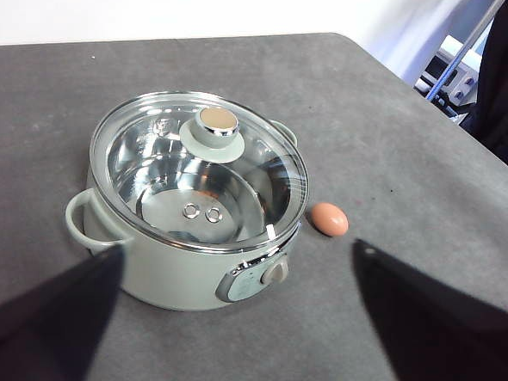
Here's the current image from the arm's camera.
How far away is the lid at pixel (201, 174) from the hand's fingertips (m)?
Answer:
0.428 m
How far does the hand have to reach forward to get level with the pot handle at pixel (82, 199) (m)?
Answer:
0.224 m
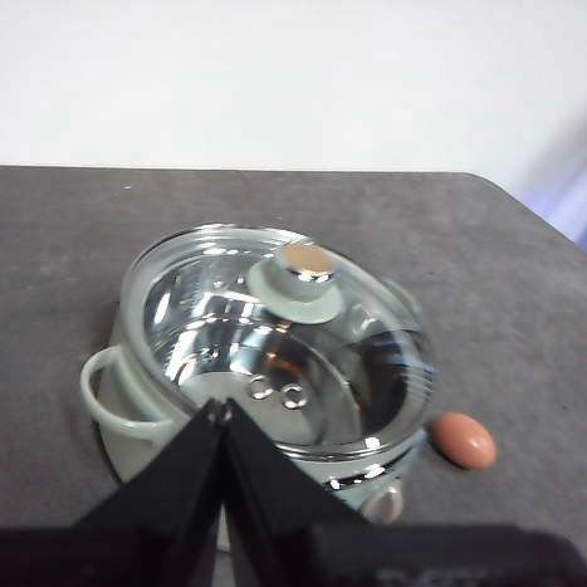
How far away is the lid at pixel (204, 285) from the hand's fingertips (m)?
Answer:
0.357 m
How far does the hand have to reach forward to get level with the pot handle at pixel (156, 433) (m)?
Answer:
0.180 m
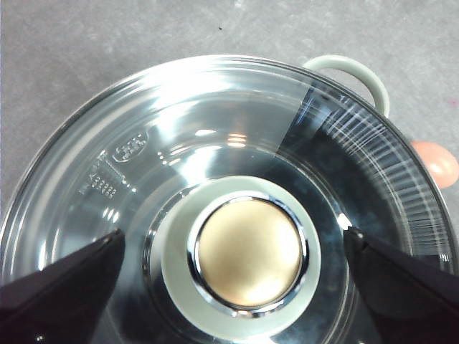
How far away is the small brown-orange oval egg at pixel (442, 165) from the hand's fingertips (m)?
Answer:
0.270 m
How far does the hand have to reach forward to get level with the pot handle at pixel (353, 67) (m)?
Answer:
0.130 m
